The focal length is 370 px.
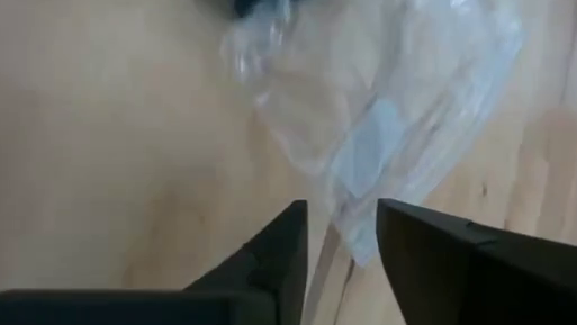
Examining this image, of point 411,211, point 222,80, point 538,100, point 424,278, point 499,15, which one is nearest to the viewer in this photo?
point 424,278

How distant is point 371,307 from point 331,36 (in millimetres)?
114

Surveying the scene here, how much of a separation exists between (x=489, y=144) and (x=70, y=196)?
7.98 inches

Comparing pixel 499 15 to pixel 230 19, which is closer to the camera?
pixel 230 19

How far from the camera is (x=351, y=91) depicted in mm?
145

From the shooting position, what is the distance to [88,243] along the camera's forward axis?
9.9cm

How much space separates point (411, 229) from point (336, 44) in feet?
0.28

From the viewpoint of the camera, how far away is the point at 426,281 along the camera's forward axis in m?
0.07

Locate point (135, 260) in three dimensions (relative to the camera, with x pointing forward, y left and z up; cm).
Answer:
(10.5, 4.3, -2.7)

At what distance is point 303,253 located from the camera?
0.09 meters

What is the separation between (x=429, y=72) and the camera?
0.17 metres

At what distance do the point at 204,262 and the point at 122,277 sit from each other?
0.02m

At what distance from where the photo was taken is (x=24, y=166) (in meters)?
0.09

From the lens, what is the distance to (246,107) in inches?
4.77

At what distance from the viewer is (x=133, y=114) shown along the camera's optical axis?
10.3 centimetres

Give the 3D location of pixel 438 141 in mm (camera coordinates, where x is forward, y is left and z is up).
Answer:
(176, -74, 11)

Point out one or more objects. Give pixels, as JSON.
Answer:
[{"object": "clear zip bag", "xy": [396, 115]}]
